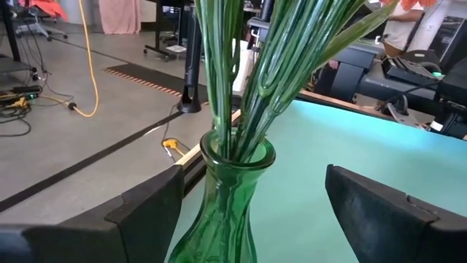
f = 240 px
the vase left-right relation to gripper: left
the vase up/down from approach axis (gripper frame) (centimeters): down by 4.5
the vase ahead of fingertips along the tool axis (centimeters): 0.5
